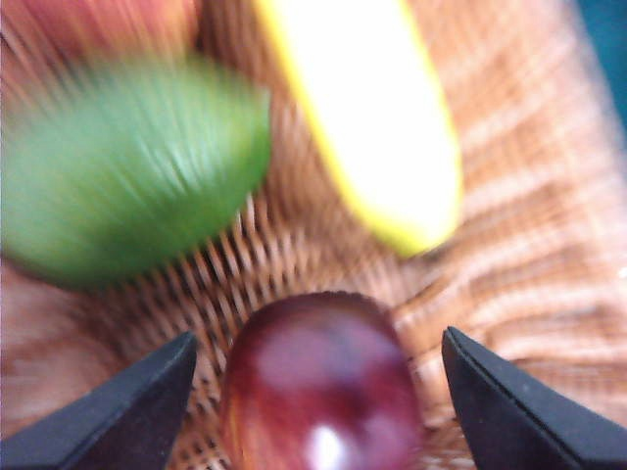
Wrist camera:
Prompt: Is the wicker basket near (530, 274) right of the gripper or left of it?
Response: Right

Prompt: What's the camera's distance to the wicker basket near (530, 274), in cm? Roughly is fine.
Response: 16 cm

